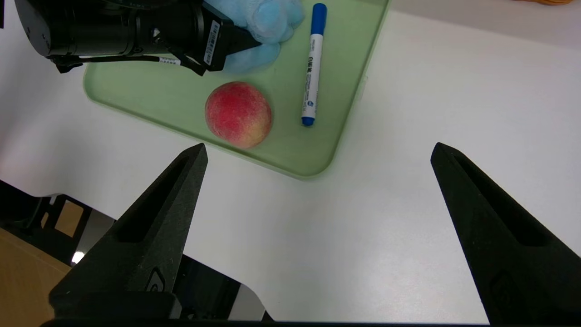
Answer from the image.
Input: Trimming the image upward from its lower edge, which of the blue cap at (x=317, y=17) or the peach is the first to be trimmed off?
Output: the peach
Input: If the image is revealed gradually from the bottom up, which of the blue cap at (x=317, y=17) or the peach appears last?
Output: the blue cap
